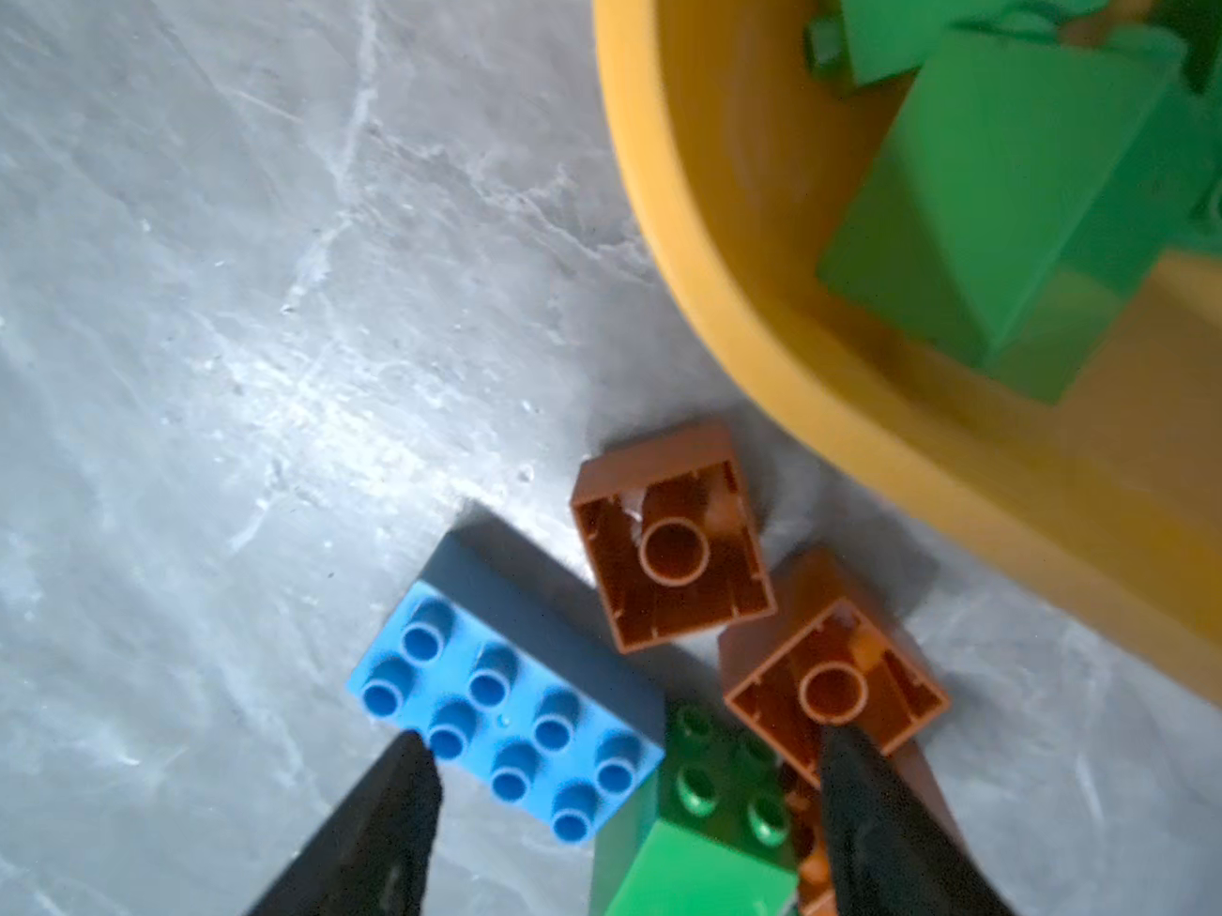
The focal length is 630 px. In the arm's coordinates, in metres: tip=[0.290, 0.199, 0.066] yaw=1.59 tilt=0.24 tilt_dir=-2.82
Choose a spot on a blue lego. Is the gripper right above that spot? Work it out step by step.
Blue lego: at (520, 699)
Going straight down, the gripper lands at: (621, 636)
Offset right in the picture ~ -0.021 m
Offset up in the picture ~ -0.019 m
Picture right, in the arm's axes = (cos(yaw), sin(yaw)) = (cos(1.59), sin(1.59)) = (-0.019, 1.000)
Picture up, in the arm's axes = (-sin(yaw), cos(yaw)) = (-1.000, -0.019)
Move = offset right * picture right + offset up * picture up = -0.021 * (-0.019, 1.000) + (-0.019) * (-1.000, -0.019) = (0.019, -0.021) m
New position = tip + move = (0.290, 0.199) + (0.019, -0.021) = (0.309, 0.178) m
Distance to move = sqrt(0.019**2 + (-0.021)**2) = 0.028 m
Lined up (within 0.02 m)? 0.028 >= 0.02, so no
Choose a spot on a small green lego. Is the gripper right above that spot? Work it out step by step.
Small green lego: at (695, 876)
Going straight down, the gripper lands at: (621, 636)
Offset right in the picture ~ 0.015 m
Offset up in the picture ~ -0.046 m
Picture right, in the arm's axes = (cos(yaw), sin(yaw)) = (cos(1.59), sin(1.59)) = (-0.019, 1.000)
Picture up, in the arm's axes = (-sin(yaw), cos(yaw)) = (-1.000, -0.019)
Move = offset right * picture right + offset up * picture up = 0.015 * (-0.019, 1.000) + (-0.046) * (-1.000, -0.019) = (0.046, 0.016) m
New position = tip + move = (0.290, 0.199) + (0.046, 0.016) = (0.336, 0.215) m
Distance to move = sqrt(0.046**2 + 0.016**2) = 0.049 m
Lined up (within 0.02 m)? 0.049 >= 0.02, so no
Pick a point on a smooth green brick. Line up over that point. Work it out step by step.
Smooth green brick: at (1040, 172)
Going straight down, the gripper lands at: (621, 636)
Offset right in the picture ~ 0.055 m
Offset up in the picture ~ 0.078 m
Picture right, in the arm's axes = (cos(yaw), sin(yaw)) = (cos(1.59), sin(1.59)) = (-0.019, 1.000)
Picture up, in the arm's axes = (-sin(yaw), cos(yaw)) = (-1.000, -0.019)
Move = offset right * picture right + offset up * picture up = 0.055 * (-0.019, 1.000) + 0.078 * (-1.000, -0.019) = (-0.079, 0.054) m
New position = tip + move = (0.290, 0.199) + (-0.079, 0.054) = (0.211, 0.253) m
Distance to move = sqrt((-0.079)**2 + 0.054**2) = 0.096 m
Already lined up (within 0.02 m)? 0.096 >= 0.02, so no
